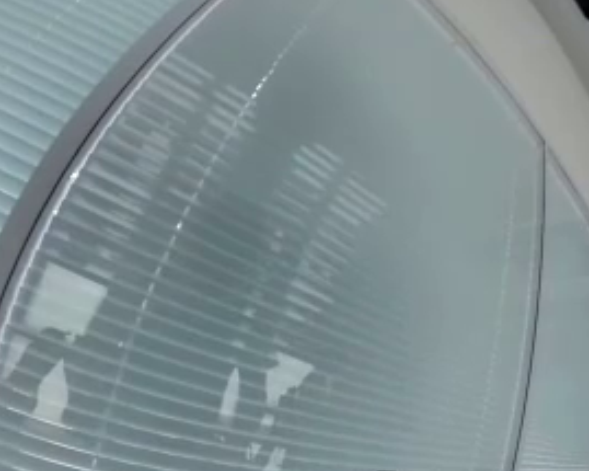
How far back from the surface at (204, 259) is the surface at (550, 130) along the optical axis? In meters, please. 0.696
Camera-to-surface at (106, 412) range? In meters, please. 0.352
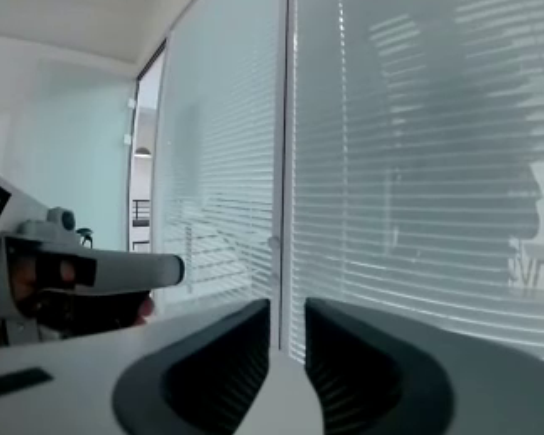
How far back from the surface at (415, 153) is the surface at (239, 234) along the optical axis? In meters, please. 0.421
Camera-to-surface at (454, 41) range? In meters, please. 0.310
